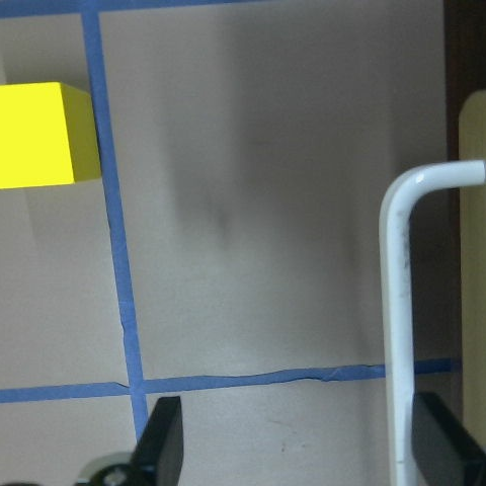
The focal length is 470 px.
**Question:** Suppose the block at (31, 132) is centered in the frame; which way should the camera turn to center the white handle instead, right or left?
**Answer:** Right

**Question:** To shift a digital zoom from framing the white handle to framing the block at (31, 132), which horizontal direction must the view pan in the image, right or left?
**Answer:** Left

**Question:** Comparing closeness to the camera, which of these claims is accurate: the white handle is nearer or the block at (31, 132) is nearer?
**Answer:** The white handle is nearer

